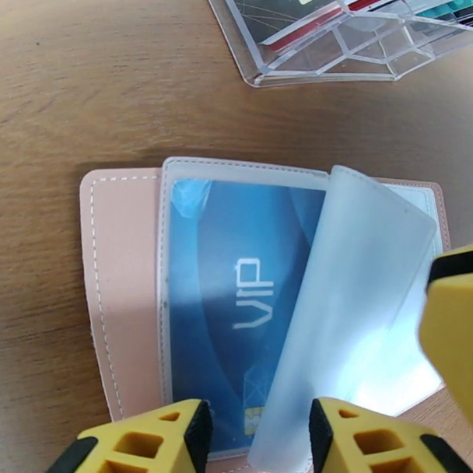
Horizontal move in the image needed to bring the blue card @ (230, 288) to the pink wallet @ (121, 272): left.
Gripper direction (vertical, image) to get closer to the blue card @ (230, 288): up.
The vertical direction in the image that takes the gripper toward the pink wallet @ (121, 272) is up.
